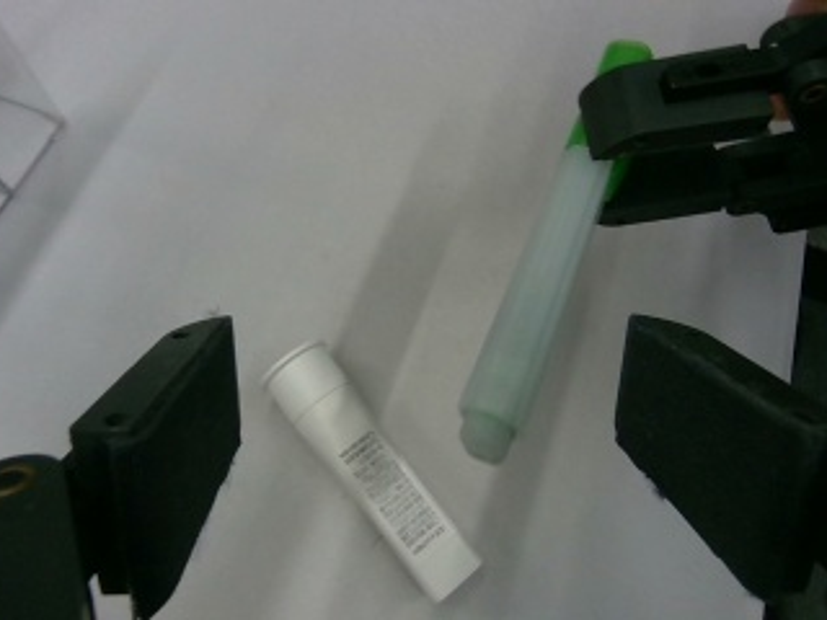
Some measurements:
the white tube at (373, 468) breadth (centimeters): 1.9
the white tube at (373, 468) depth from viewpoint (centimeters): 17.5
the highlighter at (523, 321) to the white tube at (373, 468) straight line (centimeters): 7.6
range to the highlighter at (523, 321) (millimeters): 126
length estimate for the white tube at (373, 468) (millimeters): 87
